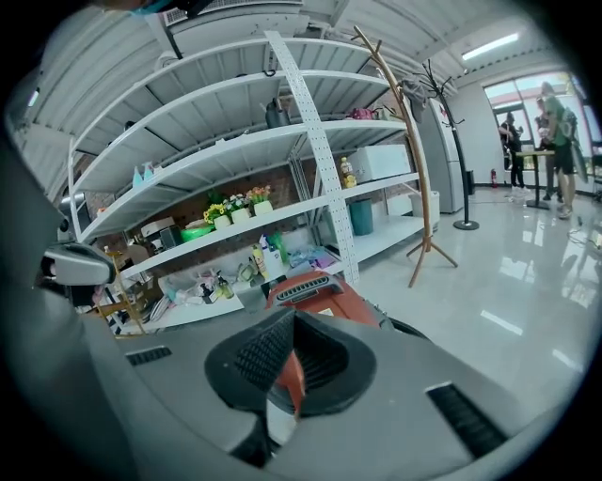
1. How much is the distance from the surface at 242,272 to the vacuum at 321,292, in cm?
79.8 cm.
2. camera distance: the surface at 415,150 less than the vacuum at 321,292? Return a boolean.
False
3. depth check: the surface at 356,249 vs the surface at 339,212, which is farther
The surface at 356,249.
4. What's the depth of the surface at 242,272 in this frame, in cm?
93.9 cm.
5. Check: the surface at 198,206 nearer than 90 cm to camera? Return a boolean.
False
